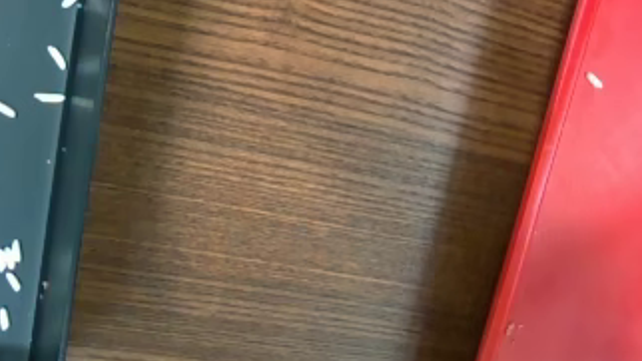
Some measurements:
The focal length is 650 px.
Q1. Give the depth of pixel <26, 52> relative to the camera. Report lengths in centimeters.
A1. 15.5 centimeters or so.

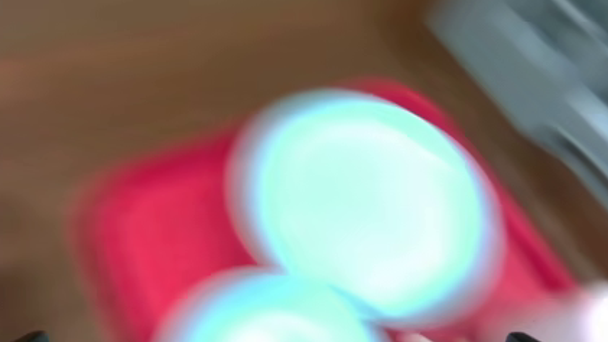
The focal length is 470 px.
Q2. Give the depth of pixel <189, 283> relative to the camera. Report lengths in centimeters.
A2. 30.3 centimeters or so.

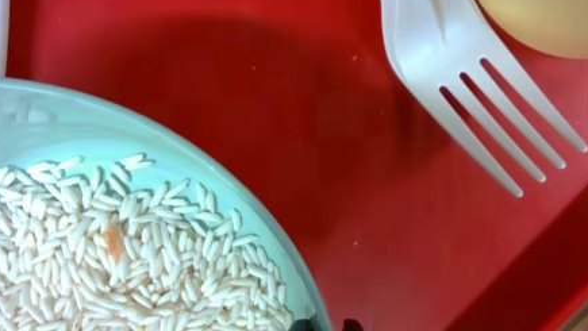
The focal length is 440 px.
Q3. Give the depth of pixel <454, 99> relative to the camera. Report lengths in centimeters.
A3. 11.1 centimeters or so.

